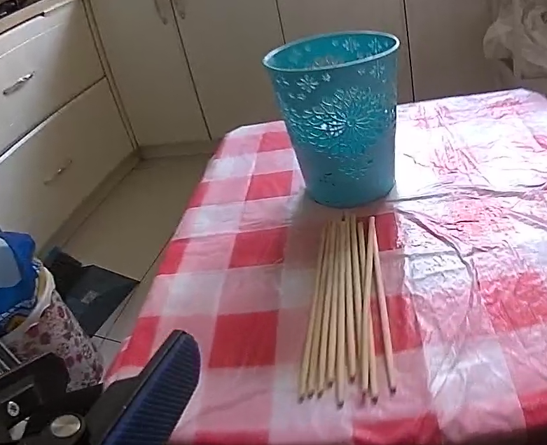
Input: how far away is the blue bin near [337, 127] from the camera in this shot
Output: ~39.2 centimeters.
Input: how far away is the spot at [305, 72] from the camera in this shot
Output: ~36.0 centimeters.
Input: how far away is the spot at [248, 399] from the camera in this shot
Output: ~29.6 centimeters.
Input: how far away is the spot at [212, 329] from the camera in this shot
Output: ~36.0 centimeters.
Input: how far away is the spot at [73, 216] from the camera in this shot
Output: ~144.9 centimeters.
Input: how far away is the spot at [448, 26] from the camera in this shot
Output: ~102.6 centimeters.
